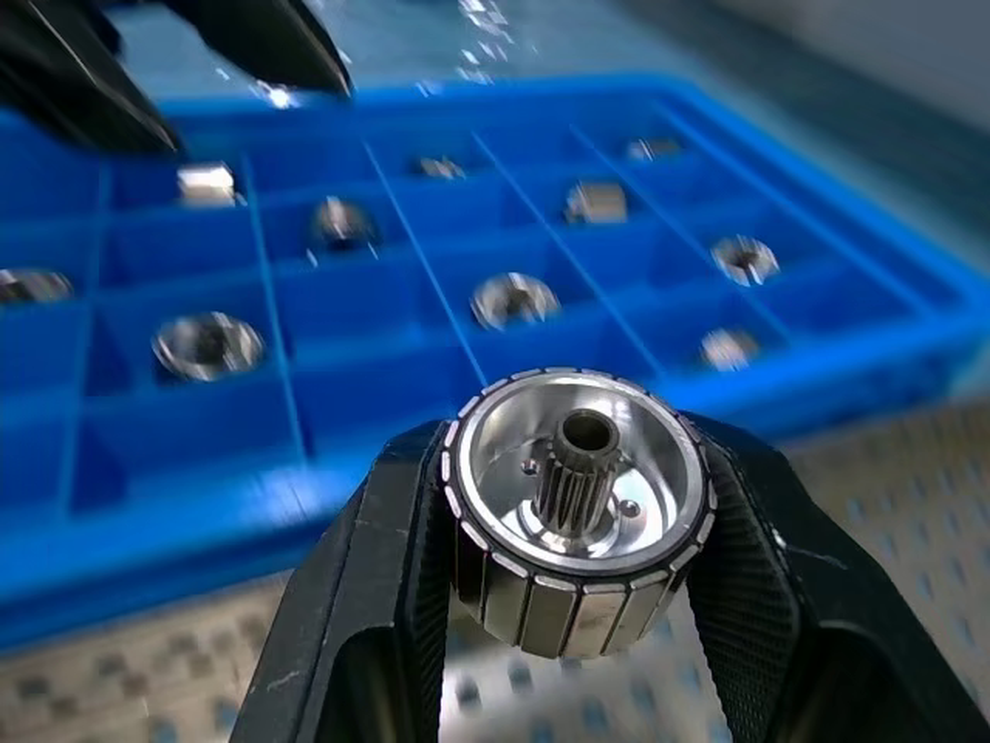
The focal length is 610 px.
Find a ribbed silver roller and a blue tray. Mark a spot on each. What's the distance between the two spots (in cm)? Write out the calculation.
Ribbed silver roller: at (579, 494), depth ≈ 7.3 cm
Blue tray: at (87, 491), depth ≈ 15.2 cm
Difference in the image plane ≈ 11.2 cm
Depth difference = 15.2 - 7.3 = 7.9 cm
Distance = sqrt(difference in the image plane^2 + depth difference^2) = sqrt(11.2^2 + 7.9^2) = 13.7 cm
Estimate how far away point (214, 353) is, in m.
0.196
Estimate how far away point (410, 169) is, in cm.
30.8
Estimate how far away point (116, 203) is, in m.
0.252
